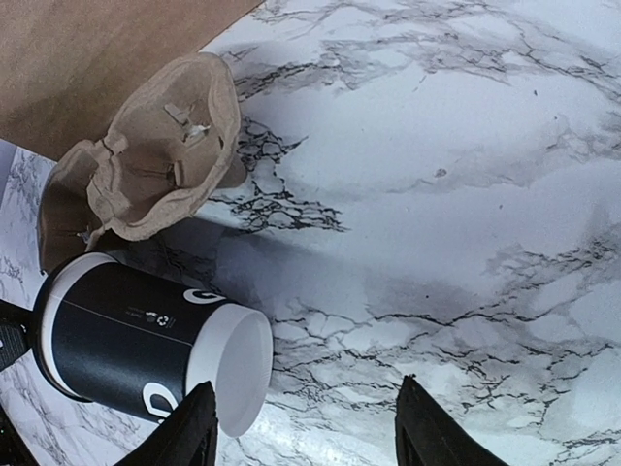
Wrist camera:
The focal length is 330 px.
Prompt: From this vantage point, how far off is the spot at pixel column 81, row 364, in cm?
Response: 12.4

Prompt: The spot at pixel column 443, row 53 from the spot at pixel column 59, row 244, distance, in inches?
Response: 11.9

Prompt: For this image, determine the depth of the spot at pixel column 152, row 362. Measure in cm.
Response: 11.7

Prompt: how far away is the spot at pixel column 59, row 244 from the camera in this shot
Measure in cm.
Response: 22.0

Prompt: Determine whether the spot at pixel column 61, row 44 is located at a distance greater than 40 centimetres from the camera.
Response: No.

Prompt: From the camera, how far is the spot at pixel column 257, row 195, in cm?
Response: 19.1

